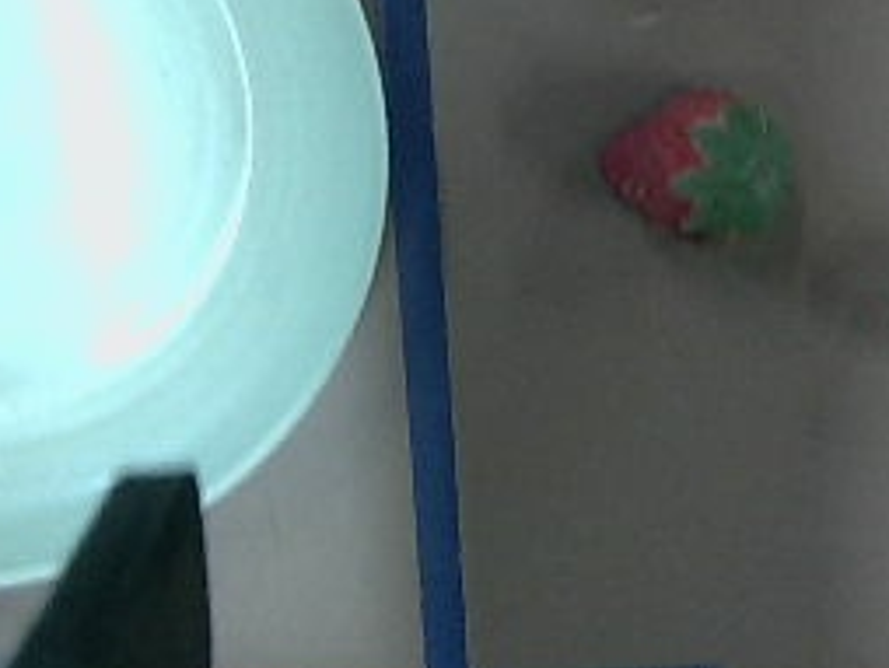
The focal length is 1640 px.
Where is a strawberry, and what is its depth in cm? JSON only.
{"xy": [705, 166], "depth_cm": 31.7}
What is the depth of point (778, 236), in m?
0.35
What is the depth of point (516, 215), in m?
0.35
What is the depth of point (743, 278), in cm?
35.7
